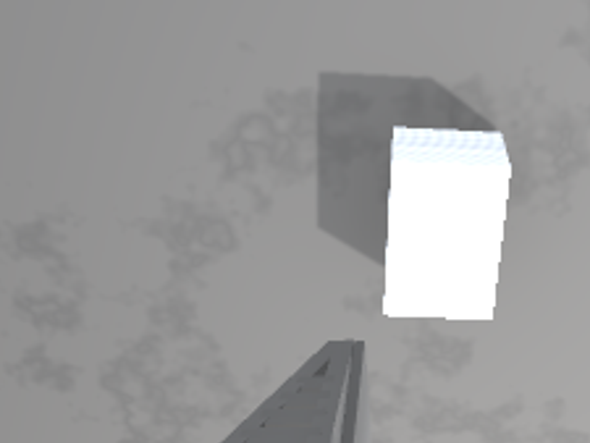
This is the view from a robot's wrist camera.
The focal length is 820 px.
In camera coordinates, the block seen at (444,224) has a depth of 18.5 cm.
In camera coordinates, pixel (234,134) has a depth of 20.6 cm.
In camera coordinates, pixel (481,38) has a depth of 18.6 cm.
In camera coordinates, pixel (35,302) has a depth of 23.8 cm.
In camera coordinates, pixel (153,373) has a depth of 24.5 cm.
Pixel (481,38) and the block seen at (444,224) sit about 4.4 cm from each other.
